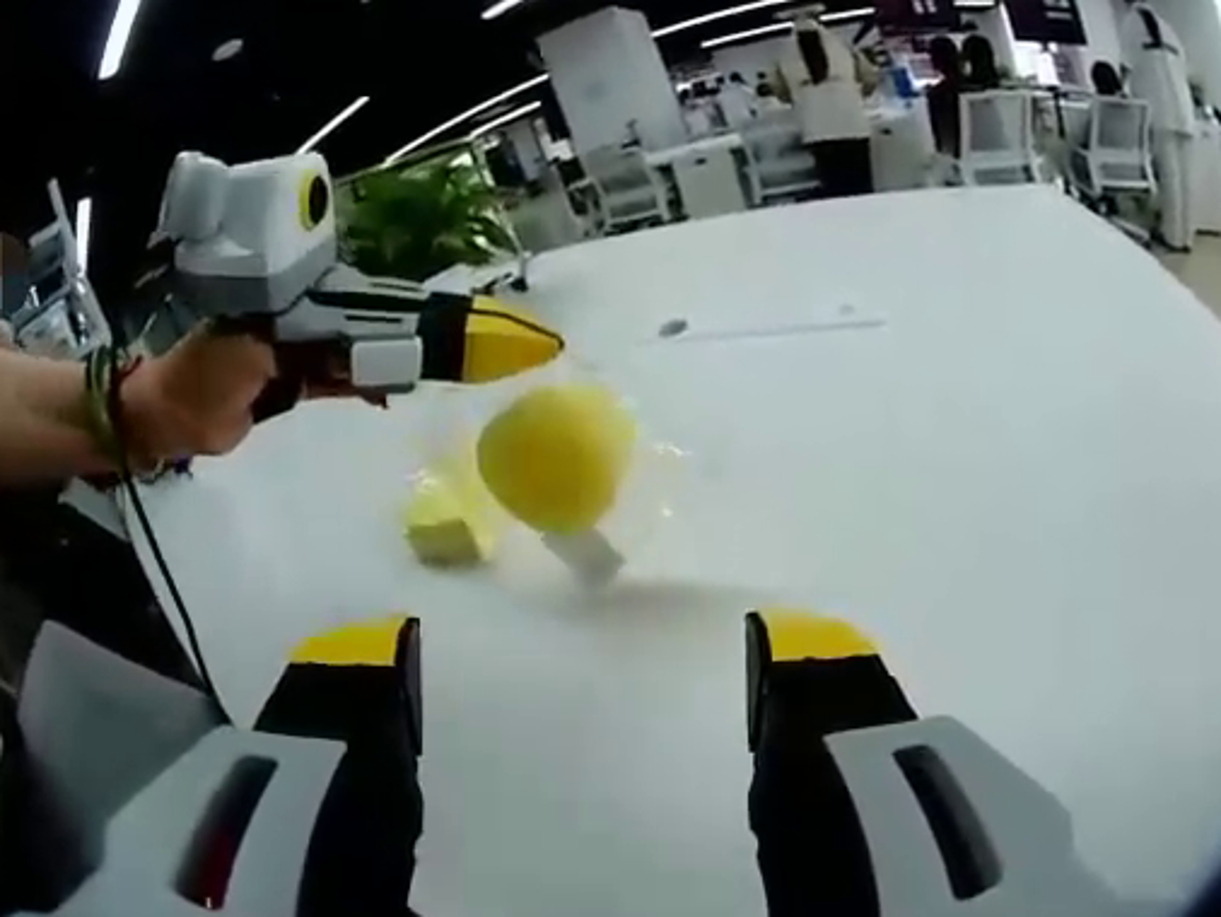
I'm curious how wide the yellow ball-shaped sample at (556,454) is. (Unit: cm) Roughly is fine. 8
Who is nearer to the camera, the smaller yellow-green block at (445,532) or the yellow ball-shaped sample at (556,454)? yellow ball-shaped sample
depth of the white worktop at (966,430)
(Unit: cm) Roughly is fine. 29
